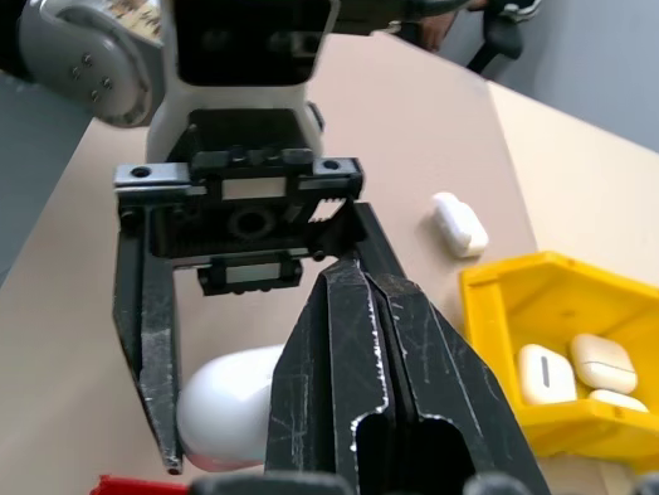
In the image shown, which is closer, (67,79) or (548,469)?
(67,79)

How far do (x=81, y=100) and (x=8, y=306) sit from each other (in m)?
0.11

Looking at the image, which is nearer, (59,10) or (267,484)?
(267,484)

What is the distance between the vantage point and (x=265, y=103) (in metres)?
0.15

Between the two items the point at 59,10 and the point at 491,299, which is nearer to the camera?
the point at 59,10

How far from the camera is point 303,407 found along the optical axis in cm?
6.1

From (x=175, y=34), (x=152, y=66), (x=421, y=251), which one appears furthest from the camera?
(x=421, y=251)

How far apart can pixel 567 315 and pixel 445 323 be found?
1.016 feet

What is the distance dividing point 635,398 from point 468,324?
0.15 m

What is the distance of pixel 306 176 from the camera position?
0.472 ft

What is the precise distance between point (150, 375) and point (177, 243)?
5.0 centimetres

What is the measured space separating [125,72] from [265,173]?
0.11m

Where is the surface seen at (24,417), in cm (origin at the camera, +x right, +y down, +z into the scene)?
(-13.8, 7.7, 22.1)

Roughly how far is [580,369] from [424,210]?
16.7 centimetres

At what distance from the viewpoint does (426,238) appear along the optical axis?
15.71 inches

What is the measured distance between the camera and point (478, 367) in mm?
66

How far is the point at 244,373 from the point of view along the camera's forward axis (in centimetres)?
9.7

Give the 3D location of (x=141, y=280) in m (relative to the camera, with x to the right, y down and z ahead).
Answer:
(-0.049, 0.008, 0.128)

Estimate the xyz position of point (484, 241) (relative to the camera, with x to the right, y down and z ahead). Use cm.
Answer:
(12.2, -0.5, 38.9)

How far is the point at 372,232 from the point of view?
157 mm

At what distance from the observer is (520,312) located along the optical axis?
1.114 feet

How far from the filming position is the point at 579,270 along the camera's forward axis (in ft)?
1.03

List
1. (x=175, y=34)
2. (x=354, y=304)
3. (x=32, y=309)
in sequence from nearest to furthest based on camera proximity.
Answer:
(x=354, y=304) < (x=175, y=34) < (x=32, y=309)
